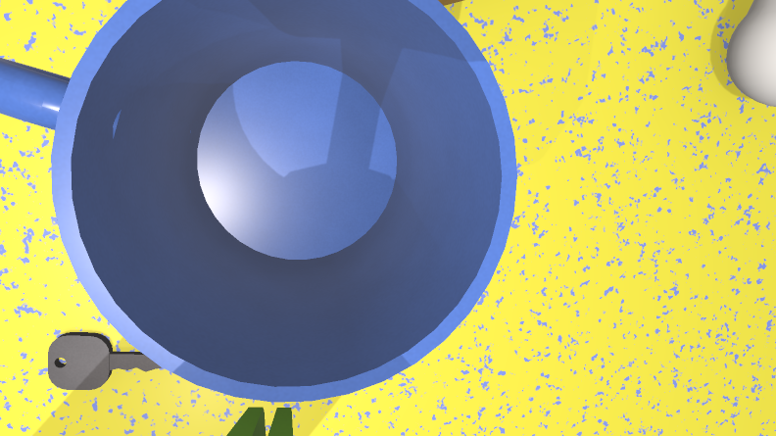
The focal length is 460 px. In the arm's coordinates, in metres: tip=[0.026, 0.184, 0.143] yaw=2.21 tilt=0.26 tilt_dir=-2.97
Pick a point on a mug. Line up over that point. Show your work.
Mug: pixel (274, 173)
Where the gripper would land: (284, 309)
Offset right in the image ≈ -0.004 m
Offset up in the image ≈ 0.054 m
Image right, in the arm's axes = (cos(yaw), sin(yaw)) = (cos(2.21), sin(2.21)) = (-0.597, 0.803)
Image up, in the arm's axes = (-sin(yaw), cos(yaw)) = (-0.803, -0.597)
Move = offset right × image right + offset up × image up = -0.004 × (-0.597, 0.803) + 0.054 × (-0.803, -0.597) = (-0.041, -0.035) m
Goal = tip + move = (0.026, 0.184) + (-0.041, -0.035) = (-0.015, 0.149) m
Length of the move = √((-0.041)² + (-0.035)²) = 0.054 m
Lined up to begin with (within 0.02 m)? 0.054 ≥ 0.02, so no
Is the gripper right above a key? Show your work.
Key: pixel (89, 361)
Where the gripper would land: (284, 309)
Offset right in the image ≈ -0.072 m
Offset up in the image ≈ -0.016 m
Image right, in the arm's axes = (cos(yaw), sin(yaw)) = (cos(2.21), sin(2.21)) = (-0.597, 0.803)
Image up, in the arm's axes = (-sin(yaw), cos(yaw)) = (-0.803, -0.597)
Move = offset right × image right + offset up × image up = -0.072 × (-0.597, 0.803) + (-0.016) × (-0.803, -0.597) = (0.056, -0.048) m
Goal = tip + move = (0.026, 0.184) + (0.056, -0.048) = (0.082, 0.136) m
Length of the move = √(0.056² + (-0.048)²) = 0.074 m
Lined up (within 0.02 m)? 0.074 ≥ 0.02, so no
